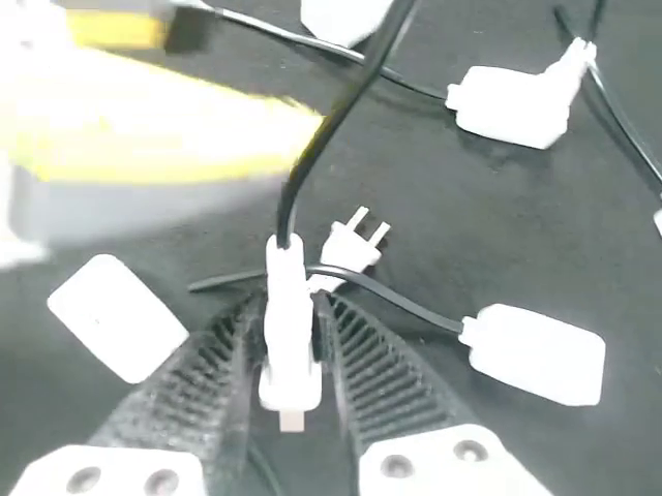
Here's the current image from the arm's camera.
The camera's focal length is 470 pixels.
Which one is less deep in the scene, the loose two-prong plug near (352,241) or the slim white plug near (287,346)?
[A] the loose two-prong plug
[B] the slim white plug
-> B
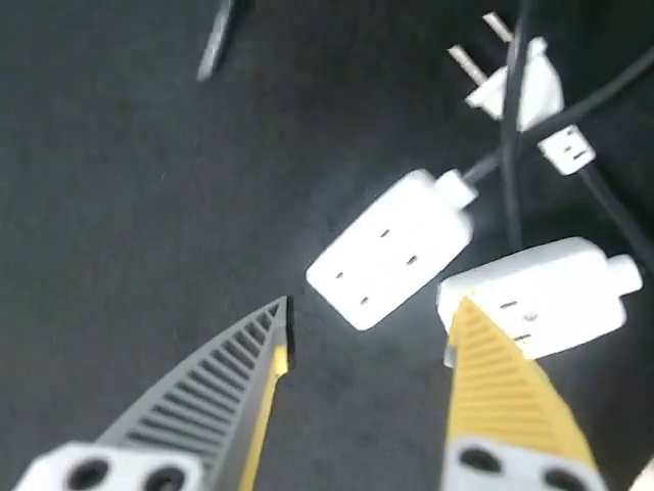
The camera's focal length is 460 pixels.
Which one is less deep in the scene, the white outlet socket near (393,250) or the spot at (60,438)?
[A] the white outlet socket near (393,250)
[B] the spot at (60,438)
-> A
